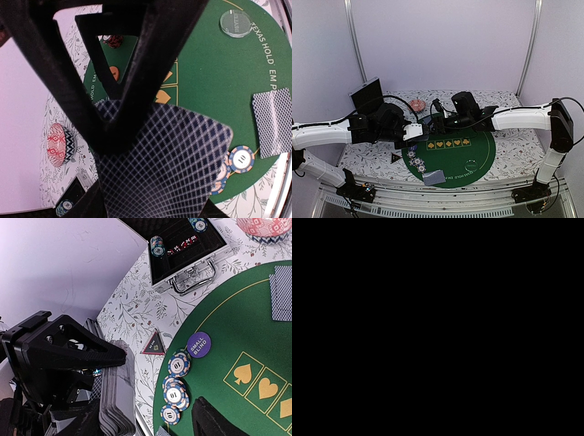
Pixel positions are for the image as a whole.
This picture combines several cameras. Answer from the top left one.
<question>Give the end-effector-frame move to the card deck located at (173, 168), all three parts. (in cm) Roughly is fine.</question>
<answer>right by 1, up by 4, back by 2</answer>
